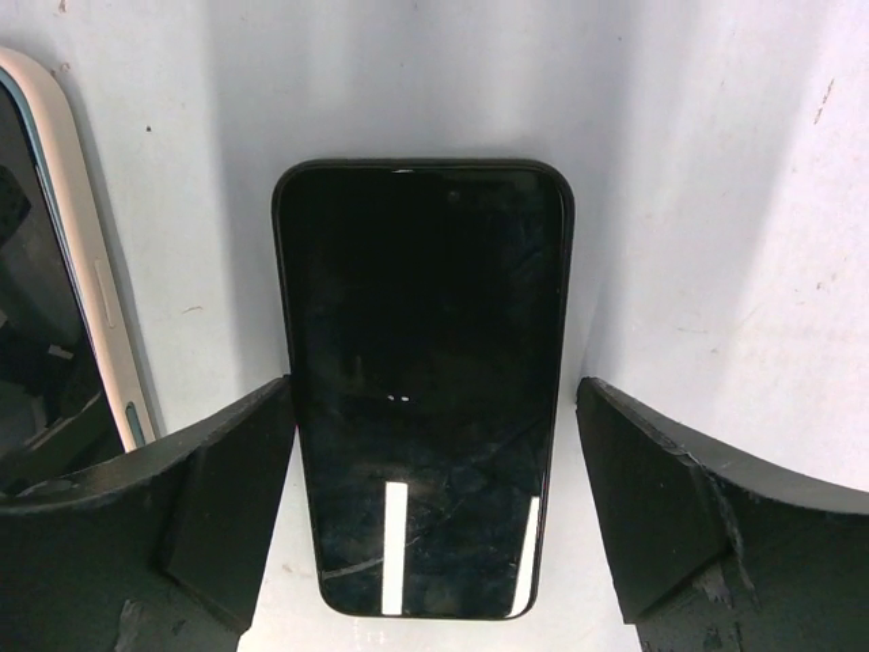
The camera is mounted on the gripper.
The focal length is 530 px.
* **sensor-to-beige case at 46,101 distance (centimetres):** 12
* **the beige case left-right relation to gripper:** left
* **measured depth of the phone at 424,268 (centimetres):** 13
